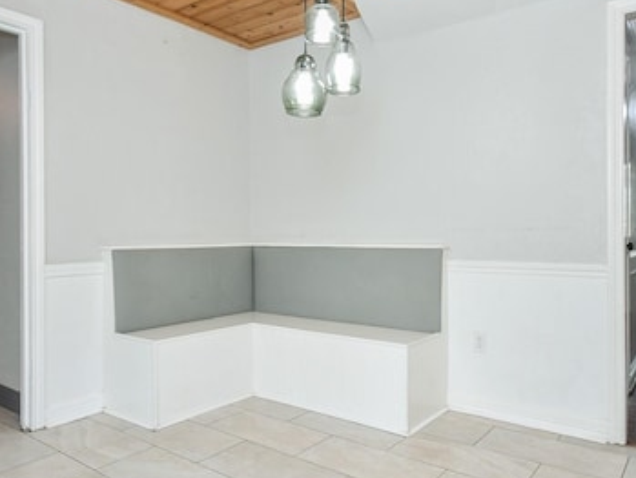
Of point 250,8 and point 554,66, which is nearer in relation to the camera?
point 554,66

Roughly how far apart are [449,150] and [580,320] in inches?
46.8

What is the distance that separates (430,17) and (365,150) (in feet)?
3.01

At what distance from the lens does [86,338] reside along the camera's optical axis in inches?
126

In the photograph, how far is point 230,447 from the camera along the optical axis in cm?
272

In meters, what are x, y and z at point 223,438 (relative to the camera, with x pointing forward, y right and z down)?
(2.84, -0.48, 1.02)

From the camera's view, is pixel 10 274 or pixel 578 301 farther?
pixel 10 274

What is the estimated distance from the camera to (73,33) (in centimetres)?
312

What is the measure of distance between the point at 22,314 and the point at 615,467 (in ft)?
9.92

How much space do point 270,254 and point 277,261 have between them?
95 mm

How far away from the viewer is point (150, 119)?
3522 mm

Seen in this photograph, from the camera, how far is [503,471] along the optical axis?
240 cm

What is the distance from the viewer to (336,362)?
10.3ft

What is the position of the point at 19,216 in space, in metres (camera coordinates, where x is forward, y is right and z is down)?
(3.16, -1.70, -0.13)

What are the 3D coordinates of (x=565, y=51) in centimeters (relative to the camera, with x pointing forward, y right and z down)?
(277, 130, -98)

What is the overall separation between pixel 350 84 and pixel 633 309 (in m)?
2.91

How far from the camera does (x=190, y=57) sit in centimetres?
380

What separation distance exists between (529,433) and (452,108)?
1852 mm

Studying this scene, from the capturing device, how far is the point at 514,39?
115 inches

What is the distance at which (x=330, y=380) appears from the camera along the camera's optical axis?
3.16 m

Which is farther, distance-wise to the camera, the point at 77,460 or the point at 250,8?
the point at 250,8
